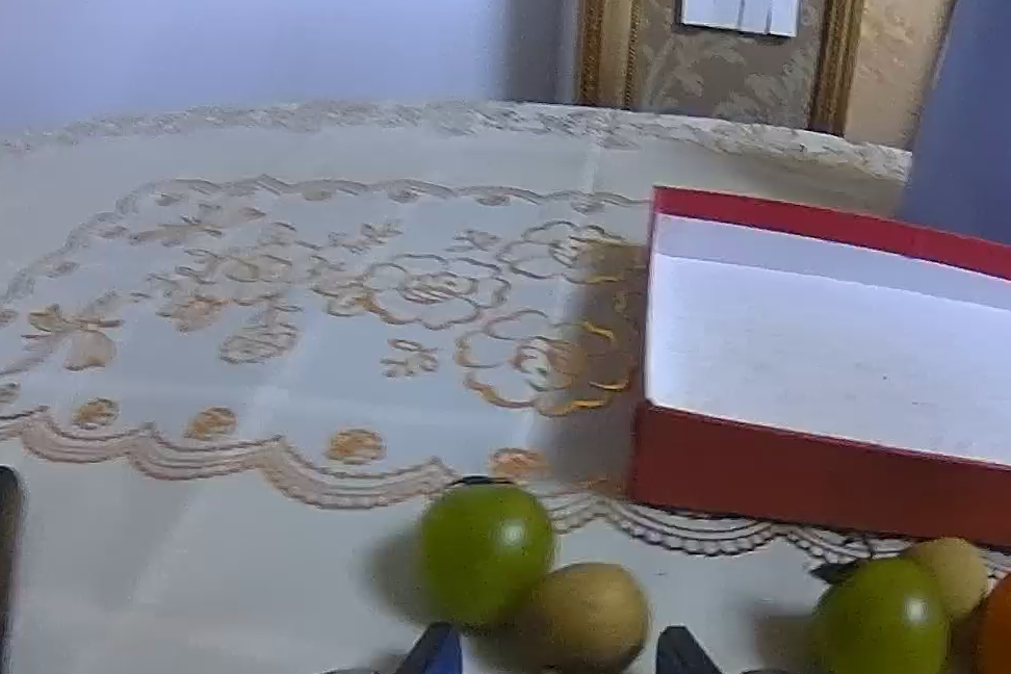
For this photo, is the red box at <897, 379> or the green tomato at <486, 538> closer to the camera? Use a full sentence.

Between the red box at <897, 379> and the green tomato at <486, 538>, the lens is nearest to the green tomato.

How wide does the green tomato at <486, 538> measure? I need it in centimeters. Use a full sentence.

The real-world width of the green tomato at <486, 538> is close to 3.1 cm.

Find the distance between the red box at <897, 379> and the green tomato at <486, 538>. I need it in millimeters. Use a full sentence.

The red box at <897, 379> and the green tomato at <486, 538> sit about 194 mm from each other.

